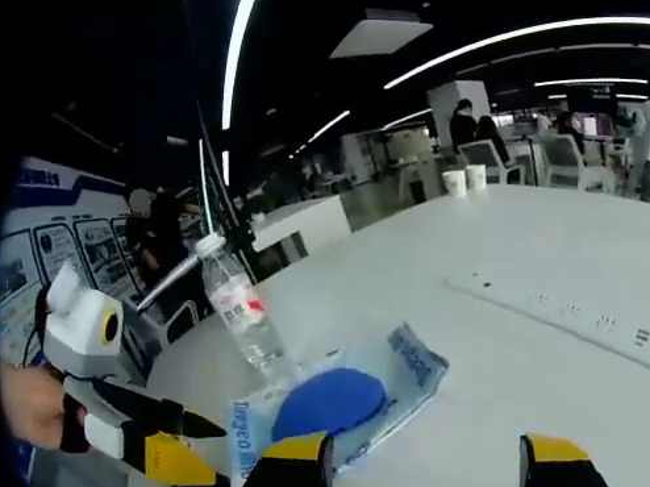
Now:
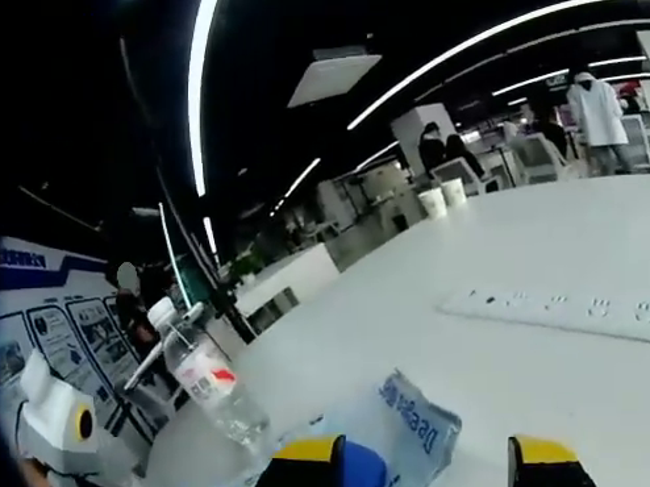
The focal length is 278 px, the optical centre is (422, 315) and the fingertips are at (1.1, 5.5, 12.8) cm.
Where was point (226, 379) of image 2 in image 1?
[257, 309]
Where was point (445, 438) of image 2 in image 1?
[436, 376]
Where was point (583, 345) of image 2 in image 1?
[551, 336]
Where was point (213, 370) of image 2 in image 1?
[248, 300]
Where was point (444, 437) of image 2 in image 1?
[435, 375]
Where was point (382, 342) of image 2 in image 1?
[392, 300]
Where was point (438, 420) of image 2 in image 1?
[432, 362]
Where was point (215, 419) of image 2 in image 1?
[240, 342]
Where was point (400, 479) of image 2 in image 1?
[397, 402]
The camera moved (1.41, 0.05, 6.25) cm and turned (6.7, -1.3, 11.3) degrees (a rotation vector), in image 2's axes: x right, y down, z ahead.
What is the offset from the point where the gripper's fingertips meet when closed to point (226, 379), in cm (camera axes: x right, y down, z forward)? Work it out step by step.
Match in image 1: (257, 309)
Lens distortion: too large to triangulate
Estimated depth ~ 22.0 cm
Right of the camera ~ -19.3 cm
Down from the camera ~ 6.3 cm
From the fingertips = (right, down, depth) - fingertips = (-19.3, 6.3, 22.0) - (1.1, 5.5, 12.8) = (-20.4, 0.8, 9.2) cm
Between the fingers? no
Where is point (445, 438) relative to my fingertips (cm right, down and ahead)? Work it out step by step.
Match in image 1: (436, 376)
Lens distortion: too large to triangulate
Estimated depth ~ 13.9 cm
Right of the camera ~ 1.2 cm
Down from the camera ~ 6.6 cm
From the fingertips = (right, down, depth) - fingertips = (1.2, 6.6, 13.9) - (1.1, 5.5, 12.8) = (0.1, 1.1, 1.1) cm
Between the fingers? maybe
